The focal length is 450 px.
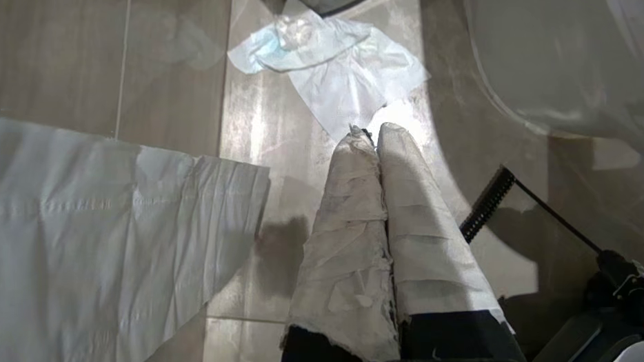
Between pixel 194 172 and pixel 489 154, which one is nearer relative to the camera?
pixel 194 172

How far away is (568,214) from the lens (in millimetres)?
626

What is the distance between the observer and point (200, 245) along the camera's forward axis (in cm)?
28.6

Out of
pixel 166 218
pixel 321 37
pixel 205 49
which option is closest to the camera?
pixel 166 218

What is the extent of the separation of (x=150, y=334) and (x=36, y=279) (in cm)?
9.8

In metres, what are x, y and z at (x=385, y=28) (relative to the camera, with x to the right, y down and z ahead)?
(0.091, -0.219, 0.638)

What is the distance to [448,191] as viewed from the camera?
63.0 centimetres

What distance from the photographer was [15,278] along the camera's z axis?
0.410 ft

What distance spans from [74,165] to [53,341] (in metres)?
0.056

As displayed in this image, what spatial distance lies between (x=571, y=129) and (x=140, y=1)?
526mm

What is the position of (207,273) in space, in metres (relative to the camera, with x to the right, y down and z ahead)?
(-0.078, 0.062, 0.307)

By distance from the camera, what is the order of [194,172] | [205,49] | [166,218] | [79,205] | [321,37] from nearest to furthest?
[79,205], [166,218], [194,172], [205,49], [321,37]

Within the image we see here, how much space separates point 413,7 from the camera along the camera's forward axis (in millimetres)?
640

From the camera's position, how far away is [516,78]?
580mm

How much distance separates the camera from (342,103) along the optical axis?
0.631 m

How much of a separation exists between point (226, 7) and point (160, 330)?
1.675 ft

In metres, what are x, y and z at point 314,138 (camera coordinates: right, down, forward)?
(-0.011, -0.061, 0.637)

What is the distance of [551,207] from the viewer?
2.054 feet

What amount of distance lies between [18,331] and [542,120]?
2.047 feet

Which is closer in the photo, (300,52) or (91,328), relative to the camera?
(91,328)

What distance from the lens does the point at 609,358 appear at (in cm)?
37.3

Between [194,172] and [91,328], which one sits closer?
[91,328]

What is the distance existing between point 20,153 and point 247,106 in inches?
21.07
